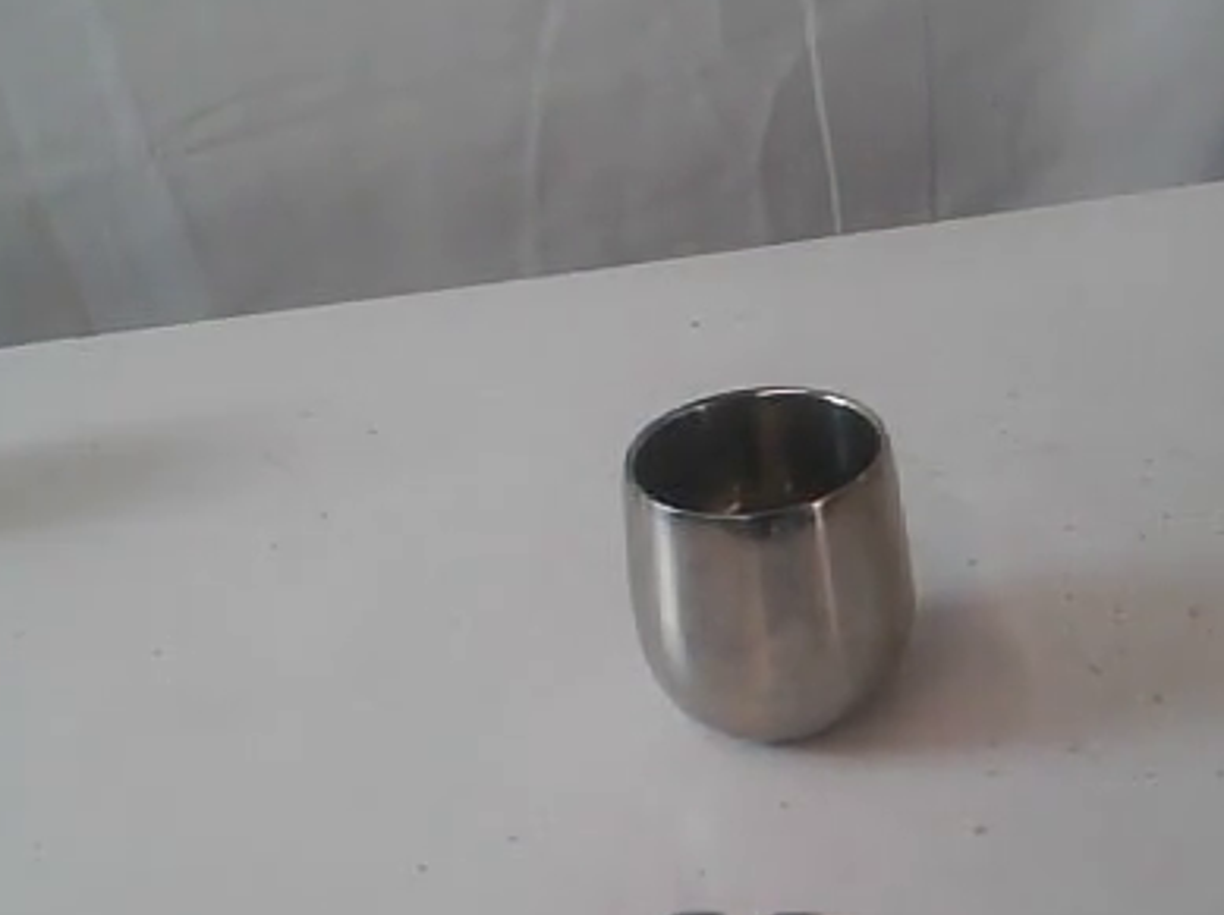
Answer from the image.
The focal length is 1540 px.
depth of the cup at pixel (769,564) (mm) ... 361
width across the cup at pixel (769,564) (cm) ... 6.9
